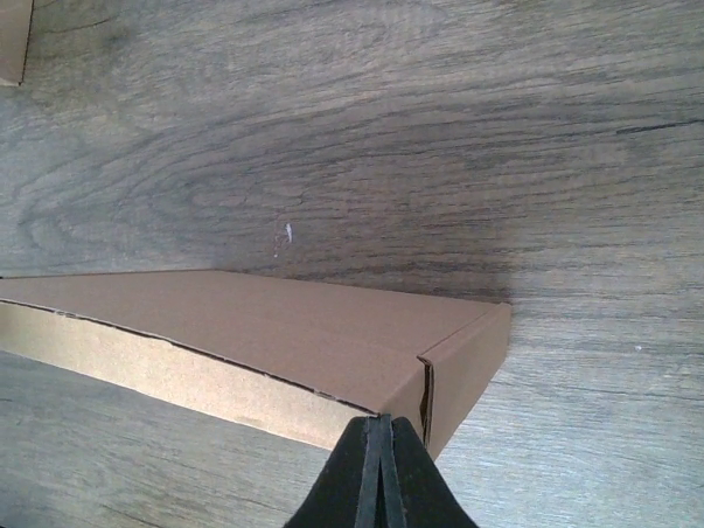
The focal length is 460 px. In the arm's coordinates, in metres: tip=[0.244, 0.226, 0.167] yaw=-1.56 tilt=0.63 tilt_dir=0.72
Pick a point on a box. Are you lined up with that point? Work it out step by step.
Box: at (288, 359)
Spot straight below the gripper: (439, 401)
Error right in the picture ≈ -0.032 m
Error up in the picture ≈ 0.013 m
Picture right, in the arm's axes = (cos(yaw), sin(yaw)) = (cos(-1.56), sin(-1.56)) = (0.011, -1.000)
Picture up, in the arm's axes = (-sin(yaw), cos(yaw)) = (1.000, 0.011)
Move = error right × picture right + error up × picture up = -0.032 × (0.011, -1.000) + 0.013 × (1.000, 0.011) = (0.013, 0.032) m
New position = tip + move = (0.244, 0.226) + (0.013, 0.032) = (0.257, 0.258) m
Distance to move = √(0.013² + 0.032²) = 0.035 m
Lined up (within 0.02 m)? 0.035 ≥ 0.02, so no
